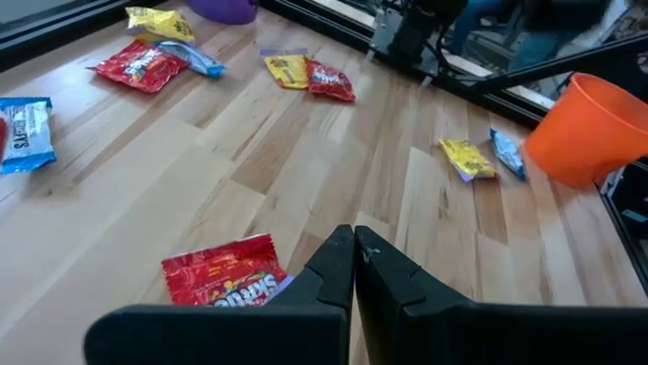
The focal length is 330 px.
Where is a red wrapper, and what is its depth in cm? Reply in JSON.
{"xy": [228, 275], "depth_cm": 24.0}
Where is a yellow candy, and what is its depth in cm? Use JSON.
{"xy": [154, 24], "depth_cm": 39.7}
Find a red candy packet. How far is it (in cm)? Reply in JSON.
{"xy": [329, 82], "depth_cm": 45.5}
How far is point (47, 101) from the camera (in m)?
0.287
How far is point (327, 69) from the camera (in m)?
0.485
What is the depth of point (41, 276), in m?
0.211
